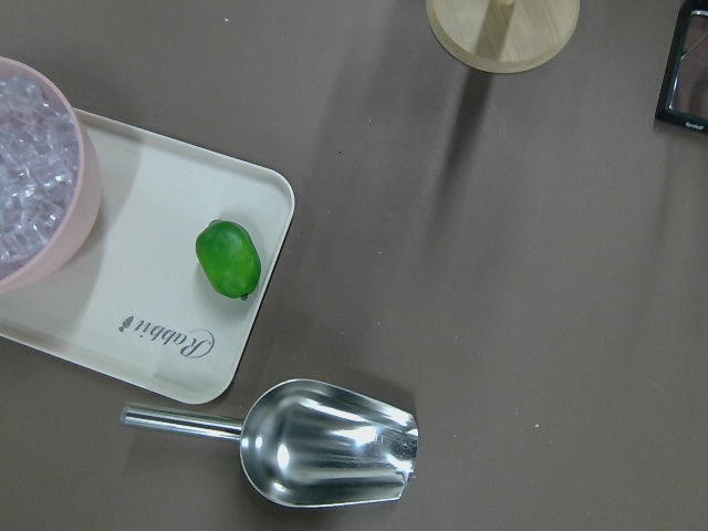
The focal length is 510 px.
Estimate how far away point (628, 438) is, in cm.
43.7
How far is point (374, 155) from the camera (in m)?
0.490
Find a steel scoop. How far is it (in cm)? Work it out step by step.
Pixel: (323, 445)
Opposite edges: (269, 391), (269, 498)
Apparent span = 498 − 391 = 107 px
True span ≈ 8.2 cm
Depth = focal length × true span / apparent span = 510 × 8.2 / 107 = 39.1 cm
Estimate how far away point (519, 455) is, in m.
0.437
